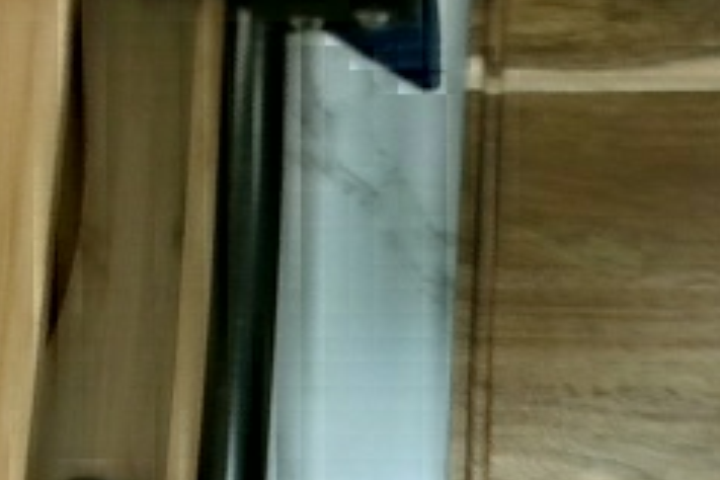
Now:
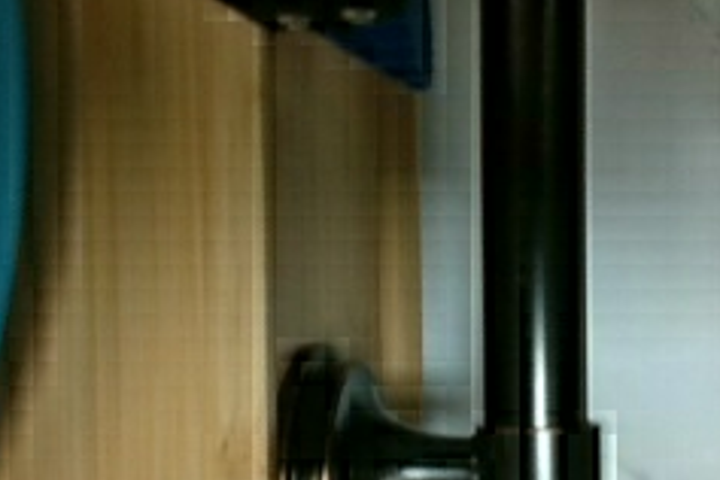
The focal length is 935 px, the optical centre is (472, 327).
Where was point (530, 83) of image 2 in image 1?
[234, 317]
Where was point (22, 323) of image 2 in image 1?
out of view
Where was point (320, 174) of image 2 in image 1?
[106, 367]
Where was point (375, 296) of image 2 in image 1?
[159, 452]
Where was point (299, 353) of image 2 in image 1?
out of view
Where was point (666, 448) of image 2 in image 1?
out of view
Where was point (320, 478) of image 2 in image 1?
out of view
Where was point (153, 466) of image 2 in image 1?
out of view
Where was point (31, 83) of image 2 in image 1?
out of view
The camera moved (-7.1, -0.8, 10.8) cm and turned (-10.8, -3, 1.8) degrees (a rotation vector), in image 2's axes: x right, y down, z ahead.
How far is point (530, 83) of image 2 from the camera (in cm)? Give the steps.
Same point in image 1: (234, 317)
Lens distortion: small
Corrected for the turn = (234, 317) rotated by (10.8, 3, -1.8) degrees = (279, 146)
Disparity in x = 279 - 530 = -251 px
Pixels from centre = 279 - 472 = -193 px
Depth = (focal length * move right - pixels from centre * move ahead) / disparity = (935 * (-7.1) - (-193) * 10.8) / (-251) = (-6638.5 - (-2084.4)) / (-251) = -4554.1 / (-251) = 18.1 cm
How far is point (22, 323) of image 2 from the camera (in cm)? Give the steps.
Same point in image 1: out of view, so can't triangulate
Estimated depth ~ 15.4 cm
